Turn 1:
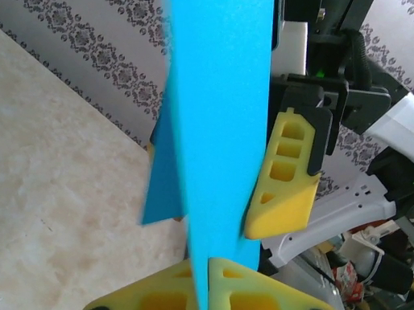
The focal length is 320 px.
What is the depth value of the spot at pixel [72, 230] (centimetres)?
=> 43.9 centimetres
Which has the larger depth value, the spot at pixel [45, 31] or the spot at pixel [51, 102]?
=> the spot at pixel [45, 31]
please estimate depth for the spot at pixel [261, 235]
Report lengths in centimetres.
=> 13.8 centimetres
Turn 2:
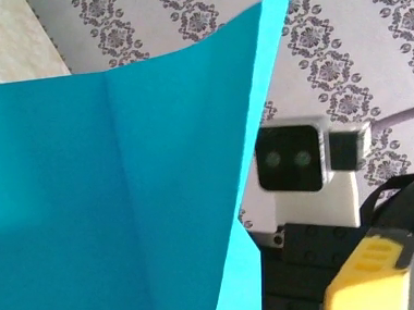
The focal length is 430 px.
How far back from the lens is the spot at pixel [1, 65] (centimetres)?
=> 53.8 centimetres
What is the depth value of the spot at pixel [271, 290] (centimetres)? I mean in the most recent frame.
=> 24.9 centimetres
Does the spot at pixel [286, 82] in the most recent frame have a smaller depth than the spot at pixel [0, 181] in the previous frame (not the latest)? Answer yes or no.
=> no
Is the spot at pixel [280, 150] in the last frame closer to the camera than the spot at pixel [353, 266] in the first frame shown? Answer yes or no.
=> yes
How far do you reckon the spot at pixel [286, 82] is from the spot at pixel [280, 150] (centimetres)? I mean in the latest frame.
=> 46.1 centimetres
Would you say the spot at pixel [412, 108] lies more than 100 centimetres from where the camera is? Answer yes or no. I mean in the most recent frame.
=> no
